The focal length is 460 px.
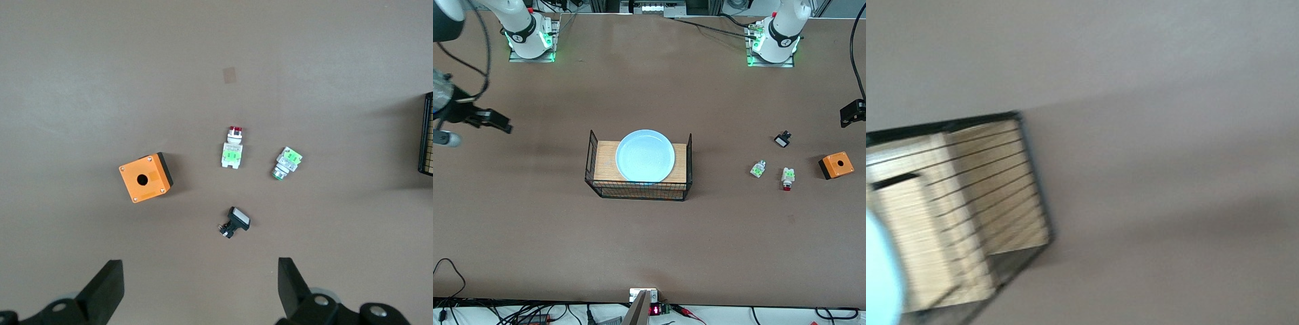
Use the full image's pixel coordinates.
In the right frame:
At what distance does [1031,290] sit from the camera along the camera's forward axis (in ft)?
1.888

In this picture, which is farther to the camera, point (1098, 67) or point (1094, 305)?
point (1094, 305)

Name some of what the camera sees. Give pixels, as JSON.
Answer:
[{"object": "black wire rack", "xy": [994, 211]}]

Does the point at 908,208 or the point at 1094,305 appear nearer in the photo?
the point at 908,208

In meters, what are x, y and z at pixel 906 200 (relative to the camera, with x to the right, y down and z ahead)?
(-0.149, 0.034, 0.413)

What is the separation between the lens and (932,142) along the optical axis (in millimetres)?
393

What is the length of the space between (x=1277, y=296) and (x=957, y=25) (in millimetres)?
476

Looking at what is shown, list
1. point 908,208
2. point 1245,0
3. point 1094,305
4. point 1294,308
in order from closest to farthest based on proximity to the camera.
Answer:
point 908,208
point 1245,0
point 1294,308
point 1094,305

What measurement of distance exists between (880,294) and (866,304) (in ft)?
0.068

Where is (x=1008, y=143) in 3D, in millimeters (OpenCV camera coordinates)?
(-79, -20, 519)

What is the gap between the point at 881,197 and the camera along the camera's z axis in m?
0.419

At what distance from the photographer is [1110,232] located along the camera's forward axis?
0.532 meters

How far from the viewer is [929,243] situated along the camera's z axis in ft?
1.364

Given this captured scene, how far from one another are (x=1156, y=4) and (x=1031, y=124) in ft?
0.623

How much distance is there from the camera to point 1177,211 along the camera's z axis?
504 millimetres

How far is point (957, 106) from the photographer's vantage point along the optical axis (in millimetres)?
559

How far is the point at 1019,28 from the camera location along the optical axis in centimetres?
52.1

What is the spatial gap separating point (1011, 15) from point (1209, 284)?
1.230 ft
